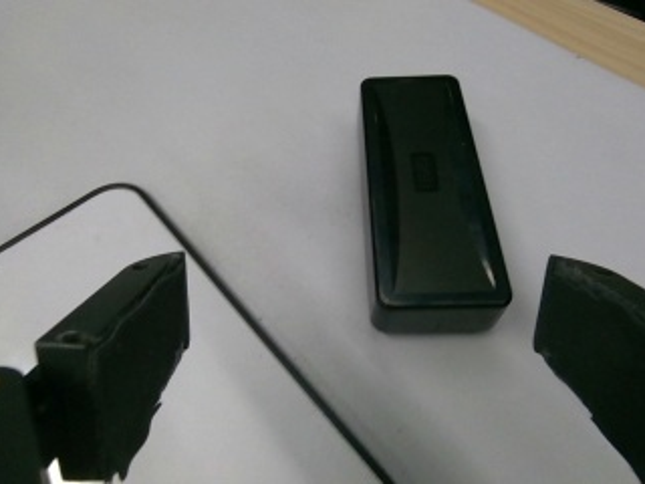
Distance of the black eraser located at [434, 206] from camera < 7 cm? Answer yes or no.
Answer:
no
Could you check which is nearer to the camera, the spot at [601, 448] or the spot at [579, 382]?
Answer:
spot at [579, 382]
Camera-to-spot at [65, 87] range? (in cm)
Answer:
27.1
